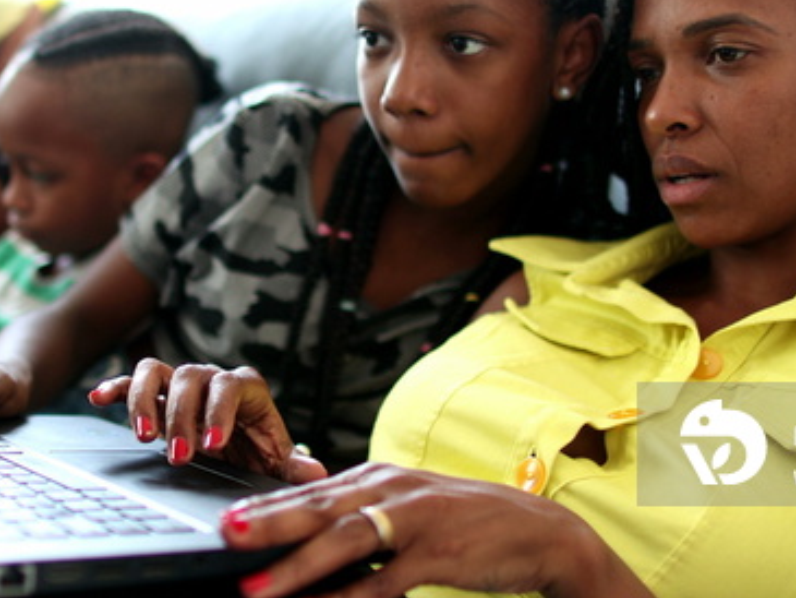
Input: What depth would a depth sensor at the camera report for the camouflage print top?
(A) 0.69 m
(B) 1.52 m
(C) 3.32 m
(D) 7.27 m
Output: B
